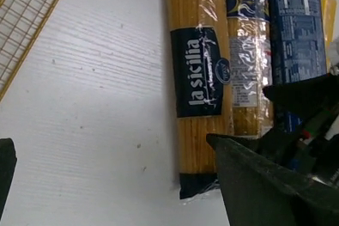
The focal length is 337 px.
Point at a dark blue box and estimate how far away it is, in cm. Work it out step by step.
Position in the image: (294, 27)
Opposite edges: (271, 28), (322, 25)
Span in pixels = √((322 - 271)² + (28 - 25)²) = 51 px
Actual span ≈ 6.9 cm
Depth = focal length × actual span / span in pixels = 337 × 6.9 / 51 = 45.6 cm
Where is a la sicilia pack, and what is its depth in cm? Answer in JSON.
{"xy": [197, 69], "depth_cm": 38.4}
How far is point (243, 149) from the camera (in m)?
0.123
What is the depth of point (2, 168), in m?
0.137
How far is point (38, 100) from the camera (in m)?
0.338
